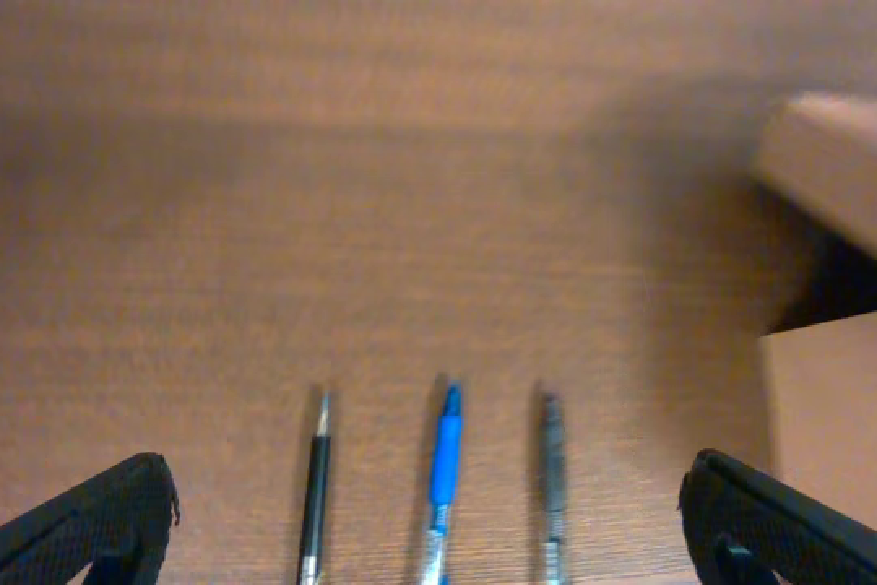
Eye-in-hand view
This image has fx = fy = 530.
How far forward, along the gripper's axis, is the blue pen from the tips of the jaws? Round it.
13 cm
